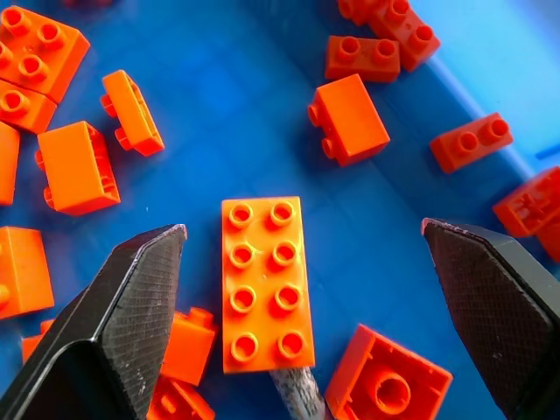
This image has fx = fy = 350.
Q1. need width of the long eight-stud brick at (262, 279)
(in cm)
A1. I'd say 2.8 cm.

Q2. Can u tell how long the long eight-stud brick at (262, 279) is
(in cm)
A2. 5.7 cm.

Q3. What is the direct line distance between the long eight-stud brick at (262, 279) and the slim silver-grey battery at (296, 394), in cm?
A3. They're about 3.8 cm apart.

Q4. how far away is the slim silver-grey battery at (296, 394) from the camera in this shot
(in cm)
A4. The slim silver-grey battery at (296, 394) sits about 11.1 cm away.

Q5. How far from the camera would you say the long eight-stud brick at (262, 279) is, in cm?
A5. About 11.6 cm from the camera.

